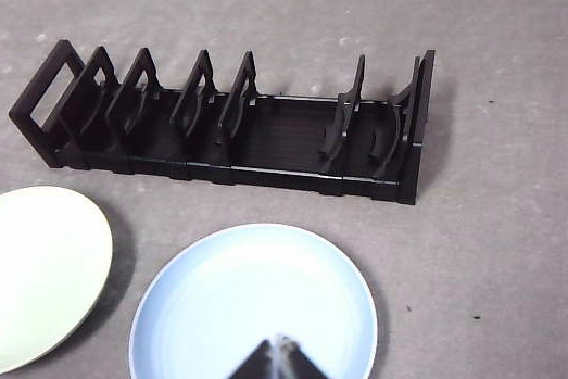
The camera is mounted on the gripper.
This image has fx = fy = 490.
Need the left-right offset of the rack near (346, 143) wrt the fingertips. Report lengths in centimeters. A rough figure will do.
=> 6cm right
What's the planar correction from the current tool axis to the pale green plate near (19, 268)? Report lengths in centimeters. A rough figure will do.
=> 26cm left, 11cm down
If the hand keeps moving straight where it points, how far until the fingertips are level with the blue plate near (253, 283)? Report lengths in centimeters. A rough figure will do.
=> 28cm
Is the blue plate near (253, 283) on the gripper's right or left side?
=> left
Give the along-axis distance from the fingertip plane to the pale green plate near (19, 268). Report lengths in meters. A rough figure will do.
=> 0.33m
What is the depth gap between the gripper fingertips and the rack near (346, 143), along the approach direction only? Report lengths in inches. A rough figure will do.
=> 13in
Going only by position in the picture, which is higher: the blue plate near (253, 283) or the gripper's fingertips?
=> the blue plate near (253, 283)
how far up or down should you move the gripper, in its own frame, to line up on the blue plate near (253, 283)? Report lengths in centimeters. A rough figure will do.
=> 11cm down
